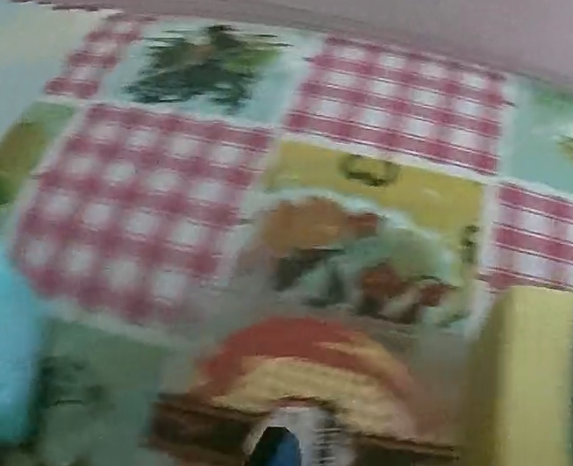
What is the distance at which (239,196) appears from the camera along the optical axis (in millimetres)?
273

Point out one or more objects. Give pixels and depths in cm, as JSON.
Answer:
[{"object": "squashy sponge", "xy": [527, 434], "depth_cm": 13.5}]

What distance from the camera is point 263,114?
30.2 cm

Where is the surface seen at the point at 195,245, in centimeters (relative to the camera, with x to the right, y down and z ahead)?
(-4.4, 0.5, 25.8)

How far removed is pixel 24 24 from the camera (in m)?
0.375

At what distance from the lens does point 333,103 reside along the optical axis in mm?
304

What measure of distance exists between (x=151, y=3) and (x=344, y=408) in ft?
1.163

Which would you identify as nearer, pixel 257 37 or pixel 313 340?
pixel 313 340

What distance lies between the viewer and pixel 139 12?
38.1 centimetres

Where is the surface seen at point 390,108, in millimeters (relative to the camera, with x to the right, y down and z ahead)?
(57, -72, 302)

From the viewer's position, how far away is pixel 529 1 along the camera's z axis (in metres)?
0.386

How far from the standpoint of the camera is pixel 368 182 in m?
0.275

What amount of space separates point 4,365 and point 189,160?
14.3 centimetres

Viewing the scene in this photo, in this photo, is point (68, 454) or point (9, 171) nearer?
point (68, 454)

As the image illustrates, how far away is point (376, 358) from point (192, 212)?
0.137 meters

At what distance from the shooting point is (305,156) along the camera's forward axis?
285mm

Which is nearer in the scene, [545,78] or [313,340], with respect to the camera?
[313,340]

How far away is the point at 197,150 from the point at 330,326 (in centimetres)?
15.2
